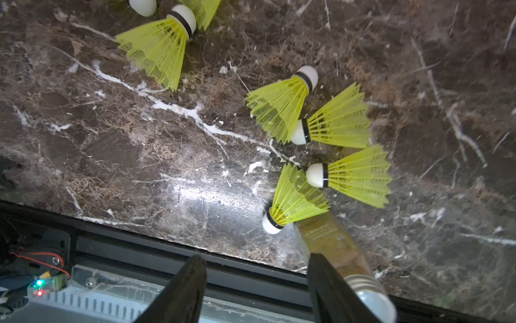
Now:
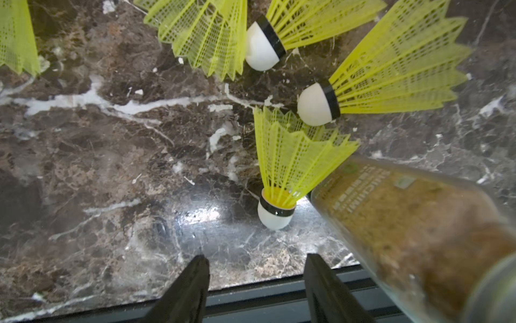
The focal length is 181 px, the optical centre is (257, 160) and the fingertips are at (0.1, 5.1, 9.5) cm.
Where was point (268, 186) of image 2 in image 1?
[275, 208]
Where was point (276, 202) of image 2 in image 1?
[276, 218]
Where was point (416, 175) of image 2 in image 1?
[346, 237]
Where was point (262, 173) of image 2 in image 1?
[274, 199]
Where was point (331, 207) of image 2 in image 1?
[304, 234]
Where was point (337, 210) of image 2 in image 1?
[306, 237]
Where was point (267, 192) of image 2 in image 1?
[273, 211]
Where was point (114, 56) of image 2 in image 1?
[215, 97]
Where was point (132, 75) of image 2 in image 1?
[221, 111]
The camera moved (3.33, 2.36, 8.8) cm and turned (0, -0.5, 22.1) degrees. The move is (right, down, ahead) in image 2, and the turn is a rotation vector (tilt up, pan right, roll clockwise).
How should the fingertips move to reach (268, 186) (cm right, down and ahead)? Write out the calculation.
Match in image 1: (275, 208)
Lens distortion: small
Without the rotation = (275, 208) rotated by (0, 0.5, -22.1) degrees = (293, 197)
Shift in x = 293 - 268 = 25 px
Pixels from centre = 293 - 257 = 36 px
Depth = (focal length × move right - pixels from centre × move ahead) / shift = (181 × 3.33 - 36 × 8.8) / 25 = (602.73 - 316.8) / 25 = 285.93 / 25 = 11.4 cm
Right of the camera = (x - centre x) × depth / focal length = (268 - 257) × 11.4 / 181 = 0.7 cm
Down from the camera = (y - centre y) × depth / focal length = (186 - 160) × 11.4 / 181 = 1.6 cm
Offset = (right, down, depth) - fingertips = (0.7, 1.6, 11.4) - (0.1, 5.1, 9.5) = (0.6, -3.5, 1.9) cm
Between the fingers? no
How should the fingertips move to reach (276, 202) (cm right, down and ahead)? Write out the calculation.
Match in image 1: (276, 218)
Lens distortion: small, but non-square pixels can throw off triangulation
Depth ≈ 12.1 cm
Right of the camera ≈ 1.3 cm
Down from the camera ≈ 2.6 cm
Offset = (right, down, depth) - fingertips = (1.3, 2.6, 12.1) - (0.1, 5.1, 9.5) = (1.2, -2.5, 2.6) cm
Between the fingers? no
